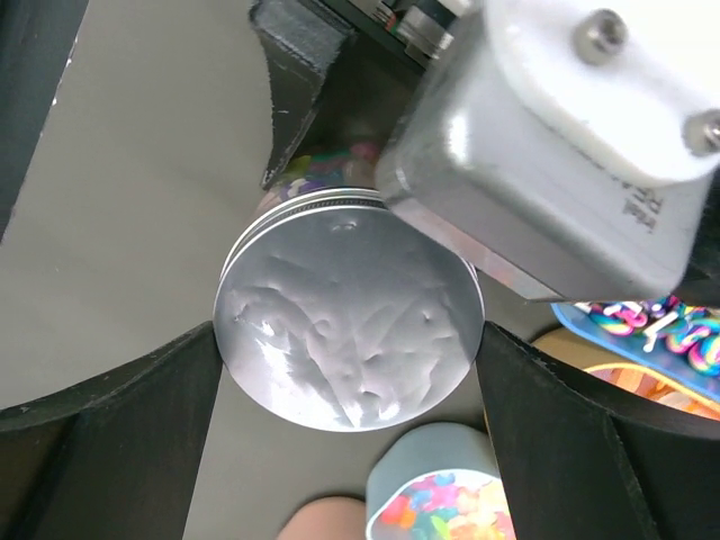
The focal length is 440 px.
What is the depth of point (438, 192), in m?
0.058
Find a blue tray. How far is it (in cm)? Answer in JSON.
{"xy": [660, 360], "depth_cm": 22.6}
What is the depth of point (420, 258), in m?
0.128
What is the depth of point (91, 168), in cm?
21.4
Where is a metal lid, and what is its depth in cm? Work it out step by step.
Position in the image: (349, 315)
Edges: (240, 238), (445, 397)
Apparent size = sqrt((445 - 240)**2 + (397 - 238)**2) = 259 px
Actual size ~ 8.3 cm
Depth = focal length * actual size / apparent size = 440 * 8.3 / 259 = 14.1 cm
